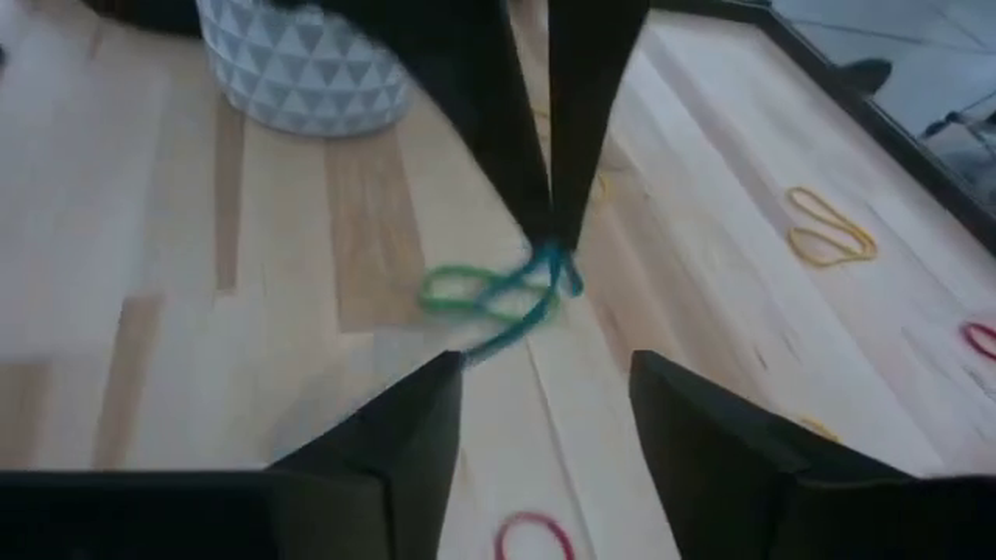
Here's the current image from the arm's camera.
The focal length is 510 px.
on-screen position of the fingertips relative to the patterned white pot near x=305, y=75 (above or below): below
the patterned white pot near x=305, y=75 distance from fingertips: 0.236m
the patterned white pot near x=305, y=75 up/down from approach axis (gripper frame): 0.065m up
